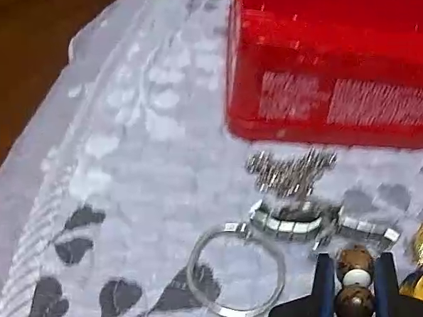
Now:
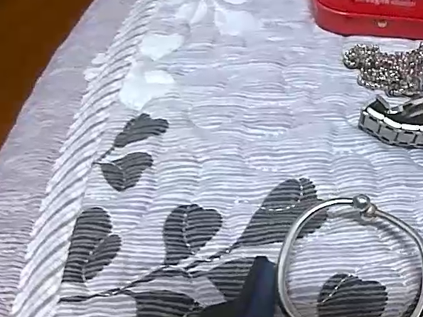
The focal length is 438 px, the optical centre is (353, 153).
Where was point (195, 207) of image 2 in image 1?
[122, 281]
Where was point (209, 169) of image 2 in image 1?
[134, 252]
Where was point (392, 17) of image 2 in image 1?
[290, 126]
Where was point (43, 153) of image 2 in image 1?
[10, 229]
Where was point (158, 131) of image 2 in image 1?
[97, 220]
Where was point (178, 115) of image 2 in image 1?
[113, 207]
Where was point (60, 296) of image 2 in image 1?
out of view
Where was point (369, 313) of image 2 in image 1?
out of view
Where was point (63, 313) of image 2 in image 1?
out of view
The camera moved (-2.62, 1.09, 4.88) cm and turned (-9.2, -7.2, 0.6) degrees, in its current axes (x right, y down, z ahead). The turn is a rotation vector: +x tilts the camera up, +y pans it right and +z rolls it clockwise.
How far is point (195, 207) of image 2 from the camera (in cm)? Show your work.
Match in image 1: (122, 281)
Lens distortion: too large to triangulate
Depth by eye ≈ 13.8 cm
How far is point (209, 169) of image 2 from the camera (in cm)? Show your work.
Match in image 1: (134, 252)
Lens distortion: too large to triangulate
Depth by eye ≈ 15.0 cm
